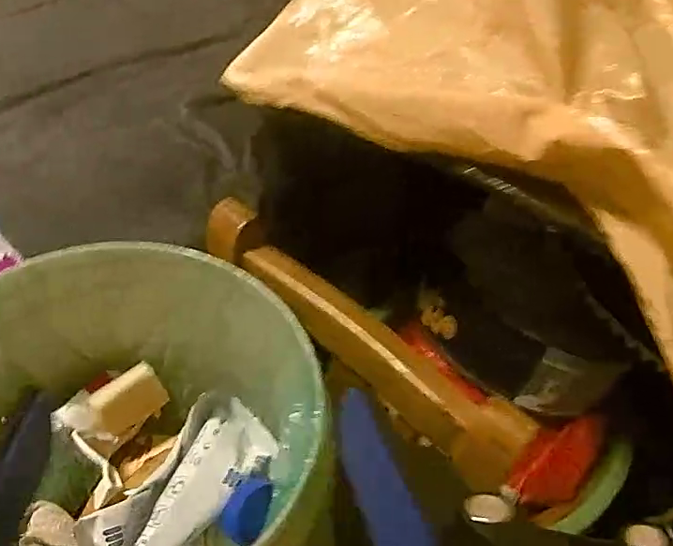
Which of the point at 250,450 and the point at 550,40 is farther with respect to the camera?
the point at 550,40

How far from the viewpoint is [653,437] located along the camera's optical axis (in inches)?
21.09

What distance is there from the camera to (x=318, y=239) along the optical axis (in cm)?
55.2

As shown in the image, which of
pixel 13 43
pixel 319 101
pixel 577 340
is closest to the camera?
pixel 319 101

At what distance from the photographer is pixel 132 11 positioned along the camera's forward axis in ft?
2.788

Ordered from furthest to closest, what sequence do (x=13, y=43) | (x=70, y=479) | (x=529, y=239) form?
1. (x=13, y=43)
2. (x=529, y=239)
3. (x=70, y=479)

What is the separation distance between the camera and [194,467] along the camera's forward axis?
11.23 inches

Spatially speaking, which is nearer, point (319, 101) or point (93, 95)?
point (319, 101)

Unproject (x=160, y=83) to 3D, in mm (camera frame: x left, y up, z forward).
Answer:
(205, 229, 645)

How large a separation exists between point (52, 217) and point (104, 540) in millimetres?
295

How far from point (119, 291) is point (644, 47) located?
46.9 cm

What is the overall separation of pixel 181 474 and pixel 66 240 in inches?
9.42

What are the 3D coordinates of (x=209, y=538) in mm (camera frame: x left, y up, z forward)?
(58, -135, 265)

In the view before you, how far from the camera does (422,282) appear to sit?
0.576m

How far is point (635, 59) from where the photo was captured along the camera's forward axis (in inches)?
16.45

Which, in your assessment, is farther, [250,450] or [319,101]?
[319,101]

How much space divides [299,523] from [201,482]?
3.09 inches

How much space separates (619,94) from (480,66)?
0.383 ft

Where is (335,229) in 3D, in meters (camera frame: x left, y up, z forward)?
(0.001, 0.041, 0.556)

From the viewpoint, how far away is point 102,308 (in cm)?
35.6

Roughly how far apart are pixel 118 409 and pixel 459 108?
280mm

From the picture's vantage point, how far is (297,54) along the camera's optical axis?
0.436 metres

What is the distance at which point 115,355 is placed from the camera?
1.216ft
